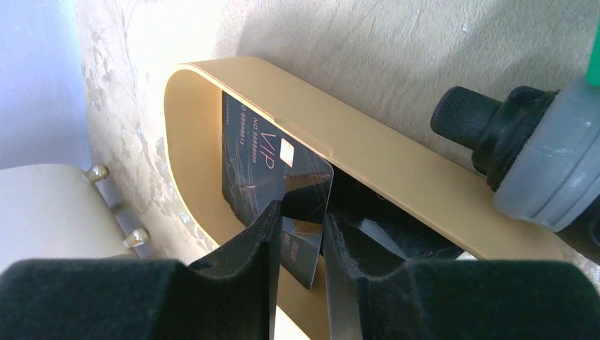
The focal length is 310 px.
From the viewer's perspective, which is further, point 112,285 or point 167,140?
point 167,140

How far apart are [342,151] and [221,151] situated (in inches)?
4.67

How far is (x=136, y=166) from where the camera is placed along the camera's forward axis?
37.1 cm

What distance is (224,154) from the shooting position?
0.177 meters

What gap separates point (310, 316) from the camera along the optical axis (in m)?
0.154

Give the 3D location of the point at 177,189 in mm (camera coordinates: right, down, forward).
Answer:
(-79, 9, 188)

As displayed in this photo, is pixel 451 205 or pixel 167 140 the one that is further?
pixel 167 140

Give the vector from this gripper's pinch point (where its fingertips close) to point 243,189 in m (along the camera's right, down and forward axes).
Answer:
(-0.033, -0.007, 0.025)

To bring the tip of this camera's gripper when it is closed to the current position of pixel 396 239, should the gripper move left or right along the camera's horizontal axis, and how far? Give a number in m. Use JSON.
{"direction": "right", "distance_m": 0.038}

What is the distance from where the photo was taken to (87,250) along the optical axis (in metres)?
0.389

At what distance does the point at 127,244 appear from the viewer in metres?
0.441

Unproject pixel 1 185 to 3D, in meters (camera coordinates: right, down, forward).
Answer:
(-0.378, 0.013, 0.377)

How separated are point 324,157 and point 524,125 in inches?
2.01

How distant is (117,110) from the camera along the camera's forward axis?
344mm

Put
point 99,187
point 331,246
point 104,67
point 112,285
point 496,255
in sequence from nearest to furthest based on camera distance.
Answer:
point 112,285 < point 496,255 < point 331,246 < point 104,67 < point 99,187

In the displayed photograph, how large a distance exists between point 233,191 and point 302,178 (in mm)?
68

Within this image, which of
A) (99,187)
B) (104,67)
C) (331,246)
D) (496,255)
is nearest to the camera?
(496,255)

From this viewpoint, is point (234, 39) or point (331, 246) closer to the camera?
point (331, 246)

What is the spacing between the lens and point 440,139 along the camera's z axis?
0.373 feet

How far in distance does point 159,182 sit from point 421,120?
304mm

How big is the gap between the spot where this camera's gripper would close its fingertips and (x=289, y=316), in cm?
5.6

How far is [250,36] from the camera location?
160mm

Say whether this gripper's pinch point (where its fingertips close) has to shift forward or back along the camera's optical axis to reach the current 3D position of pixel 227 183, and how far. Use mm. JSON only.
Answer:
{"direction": "forward", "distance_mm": 38}

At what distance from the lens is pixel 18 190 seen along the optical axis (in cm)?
38.5

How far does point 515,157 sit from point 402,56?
0.193ft

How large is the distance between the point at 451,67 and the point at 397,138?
0.029 metres

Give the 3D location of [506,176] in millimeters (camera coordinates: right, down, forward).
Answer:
(48, 0, 72)
